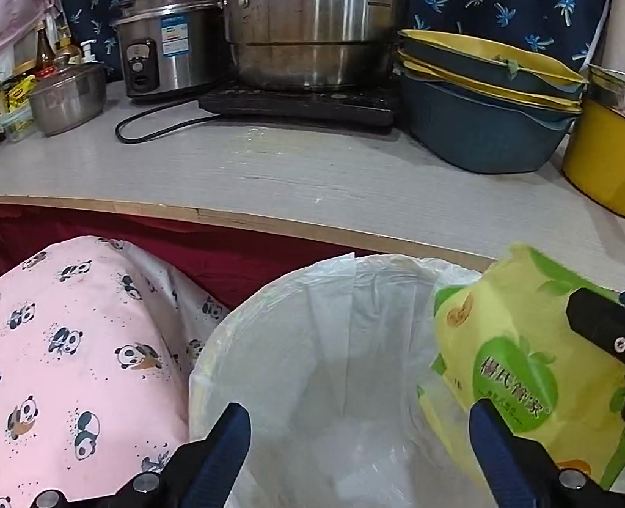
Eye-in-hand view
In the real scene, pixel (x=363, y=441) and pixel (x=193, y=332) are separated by 261 mm, point to point.
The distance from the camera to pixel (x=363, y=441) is 356 mm.
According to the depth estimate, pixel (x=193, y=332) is 477 mm from the camera.
